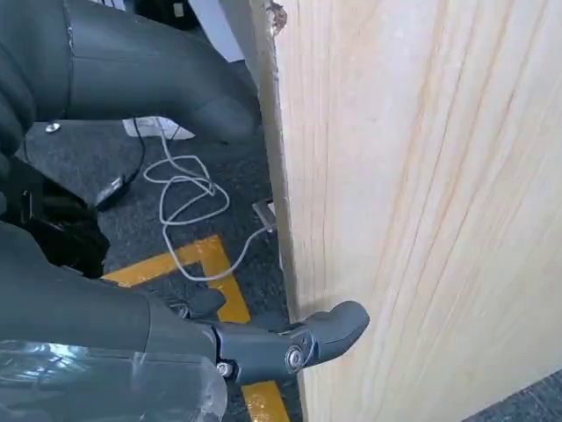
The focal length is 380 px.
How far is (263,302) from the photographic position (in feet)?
2.678

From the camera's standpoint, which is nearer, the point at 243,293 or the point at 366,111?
the point at 366,111

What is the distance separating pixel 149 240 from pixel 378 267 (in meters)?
0.858

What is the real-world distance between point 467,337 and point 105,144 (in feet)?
4.023

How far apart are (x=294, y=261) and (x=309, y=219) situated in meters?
0.024

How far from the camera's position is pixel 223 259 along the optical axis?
0.897 metres

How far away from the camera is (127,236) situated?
96.2cm

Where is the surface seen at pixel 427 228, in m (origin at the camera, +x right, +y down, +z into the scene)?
(0.067, 0.008, 0.177)

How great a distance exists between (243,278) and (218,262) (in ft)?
0.251

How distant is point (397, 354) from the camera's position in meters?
0.278

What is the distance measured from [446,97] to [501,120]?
35 millimetres

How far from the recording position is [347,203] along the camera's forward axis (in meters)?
0.144

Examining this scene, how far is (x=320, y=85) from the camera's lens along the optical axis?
0.107 metres

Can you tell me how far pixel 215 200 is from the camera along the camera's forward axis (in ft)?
3.401

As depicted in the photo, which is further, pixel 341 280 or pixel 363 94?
pixel 341 280

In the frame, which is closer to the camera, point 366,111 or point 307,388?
point 366,111

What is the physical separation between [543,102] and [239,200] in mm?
914

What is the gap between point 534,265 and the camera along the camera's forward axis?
26.6 centimetres

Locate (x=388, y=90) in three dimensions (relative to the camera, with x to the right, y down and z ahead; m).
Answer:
(0.033, -0.037, 0.117)

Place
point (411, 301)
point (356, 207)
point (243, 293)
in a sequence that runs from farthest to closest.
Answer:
point (243, 293), point (411, 301), point (356, 207)

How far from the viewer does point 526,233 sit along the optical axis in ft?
0.732

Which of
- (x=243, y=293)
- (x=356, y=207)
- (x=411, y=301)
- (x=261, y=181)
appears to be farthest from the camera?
(x=261, y=181)

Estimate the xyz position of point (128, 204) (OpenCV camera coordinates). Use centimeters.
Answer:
(-42.5, -1.8, 104.2)
